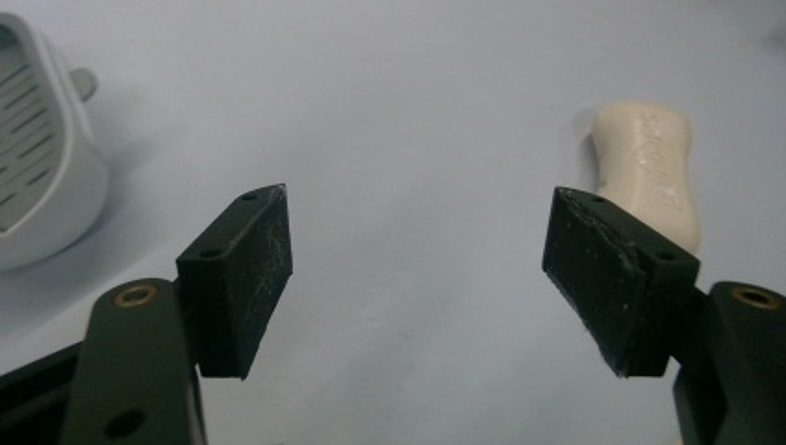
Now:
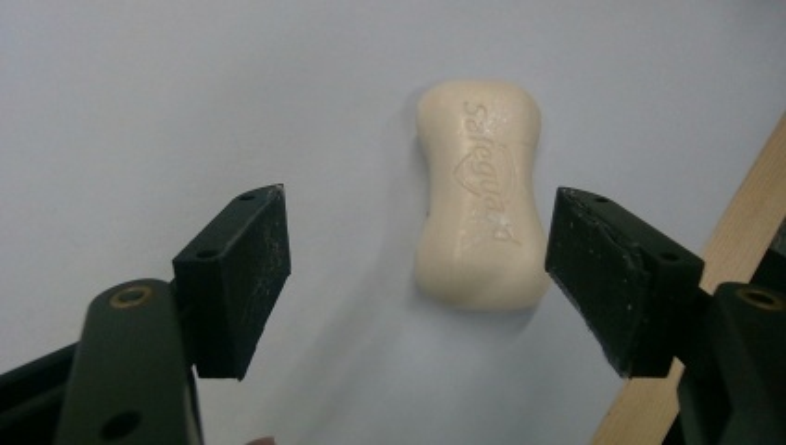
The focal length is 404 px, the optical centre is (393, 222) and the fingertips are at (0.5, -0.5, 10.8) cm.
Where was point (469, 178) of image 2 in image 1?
[643, 161]
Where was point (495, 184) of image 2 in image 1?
[664, 168]
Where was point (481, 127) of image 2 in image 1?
[653, 129]
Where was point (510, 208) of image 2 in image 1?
[675, 186]
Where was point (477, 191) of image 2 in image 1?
[650, 170]
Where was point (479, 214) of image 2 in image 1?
[651, 185]
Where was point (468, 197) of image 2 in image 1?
[642, 173]
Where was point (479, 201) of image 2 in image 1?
[651, 176]
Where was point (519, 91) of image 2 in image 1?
[679, 113]
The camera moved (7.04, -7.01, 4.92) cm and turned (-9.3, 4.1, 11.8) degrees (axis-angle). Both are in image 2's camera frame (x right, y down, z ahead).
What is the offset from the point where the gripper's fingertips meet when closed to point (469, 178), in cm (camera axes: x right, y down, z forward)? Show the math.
Match in image 1: (643, 161)
Lens distortion: small
Corrected for the turn = (643, 161) rotated by (9.3, -4.1, -11.8) degrees = (591, 48)
Shift in y = 48 − 178 = -130 px
Pixels from centre = 48 − 222 = -174 px
Depth = (focal length × move down − pixels from centre × move ahead) / shift = (404 × (-7.01) − (-174) × 4.92) / (-130) = (-2832.04 − (-856.08)) / (-130) = -1975.96 / (-130) = 15.2 cm
Right of the camera = (x − centre x) × depth / focal length = (469 − 393) × 15.2 / 404 = 2.9 cm
Down from the camera = (y − centre y) × depth / focal length = (178 − 222) × 15.2 / 404 = -1.7 cm
Offset = (right, down, depth) − fingertips = (2.9, -1.7, 15.2) − (0.5, -0.5, 10.8) = (2.4, -1.2, 4.4) cm
Would the fingertips close on that exact spot? no
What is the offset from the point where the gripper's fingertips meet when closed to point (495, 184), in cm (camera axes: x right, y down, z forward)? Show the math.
Match in image 1: (664, 168)
Lens distortion: small
Corrected for the turn = (664, 168) rotated by (9.3, -4.1, -11.8) degrees = (612, 51)
Shift in y = 51 − 184 = -133 px
Pixels from centre = 51 − 222 = -171 px
Depth = (focal length × move down − pixels from centre × move ahead) / shift = (404 × (-7.01) − (-171) × 4.92) / (-133) = (-2832.04 − (-841.32)) / (-133) = -1990.72 / (-133) = 15.0 cm
Right of the camera = (x − centre x) × depth / focal length = (495 − 393) × 15.0 / 404 = 3.8 cm
Down from the camera = (y − centre y) × depth / focal length = (184 − 222) × 15.0 / 404 = -1.4 cm
Offset = (right, down, depth) − fingertips = (3.8, -1.4, 15.0) − (0.5, -0.5, 10.8) = (3.3, -0.9, 4.2) cm
Would the fingertips close on that exact spot? no
